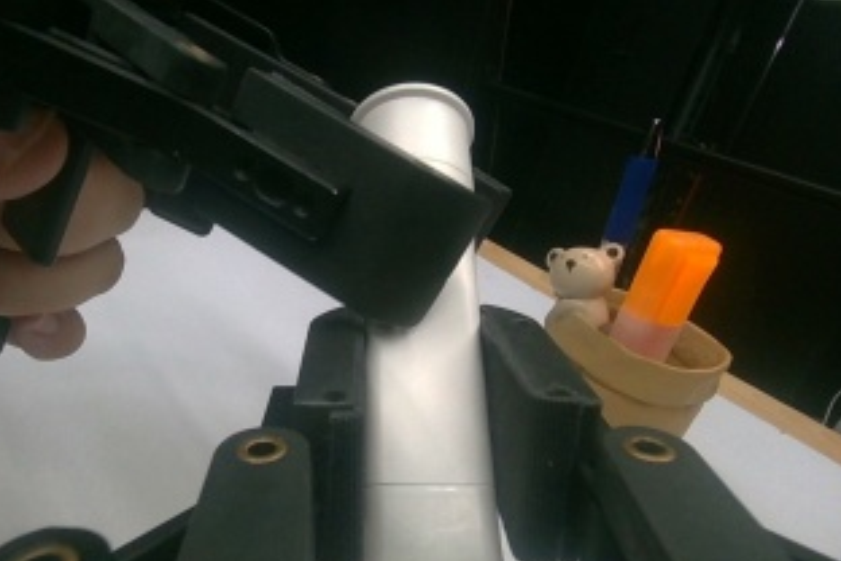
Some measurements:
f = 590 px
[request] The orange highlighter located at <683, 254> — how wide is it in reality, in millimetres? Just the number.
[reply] 23
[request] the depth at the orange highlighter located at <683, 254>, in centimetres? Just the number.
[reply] 22.3
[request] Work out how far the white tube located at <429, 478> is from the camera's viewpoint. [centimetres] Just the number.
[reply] 7.7
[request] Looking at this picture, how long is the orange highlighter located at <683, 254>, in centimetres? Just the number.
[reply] 5.2
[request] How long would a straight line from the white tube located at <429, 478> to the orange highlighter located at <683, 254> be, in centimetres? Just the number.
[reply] 19.2
